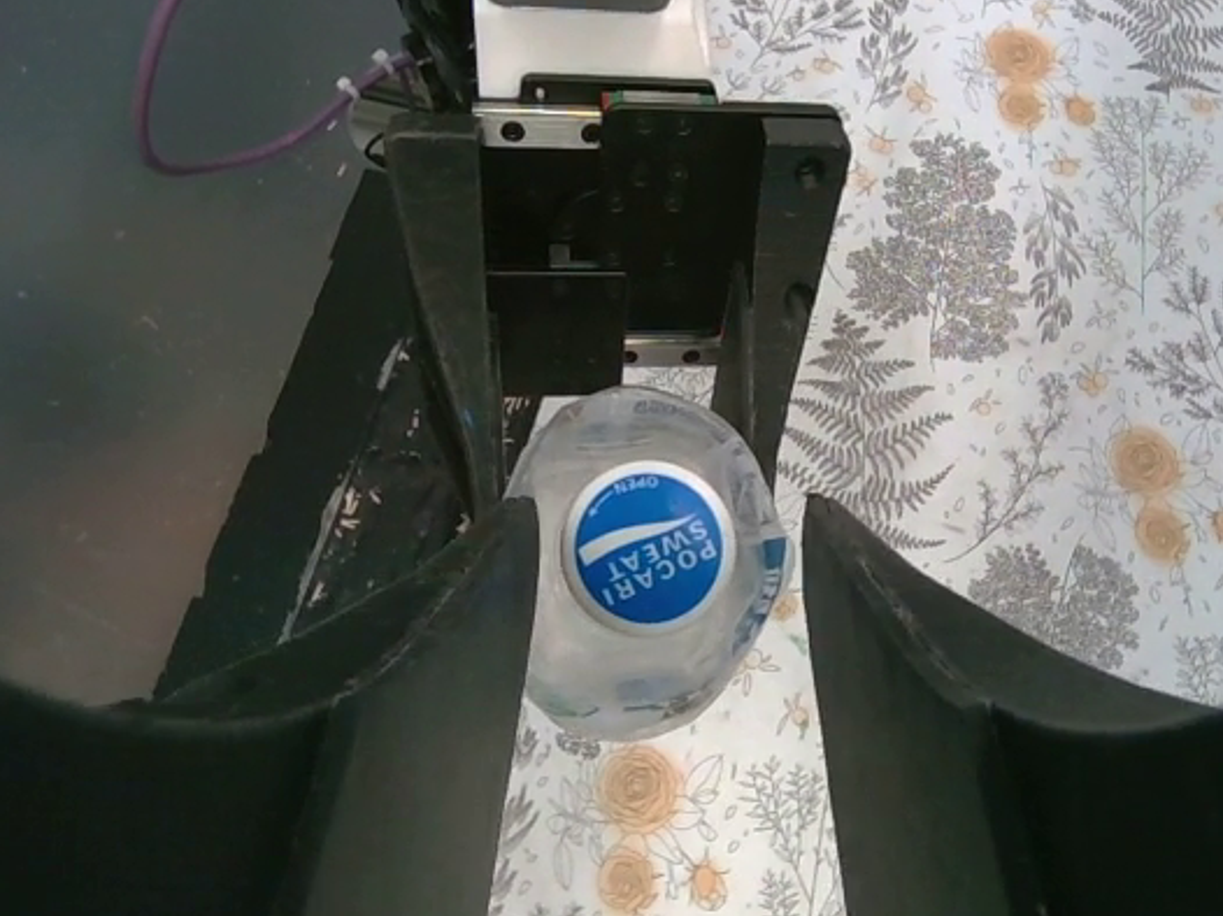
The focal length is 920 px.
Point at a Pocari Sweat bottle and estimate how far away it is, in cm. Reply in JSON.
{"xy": [666, 554], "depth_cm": 15.3}
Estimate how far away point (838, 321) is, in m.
0.534
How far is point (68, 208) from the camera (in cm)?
55.2
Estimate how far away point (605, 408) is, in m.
0.199
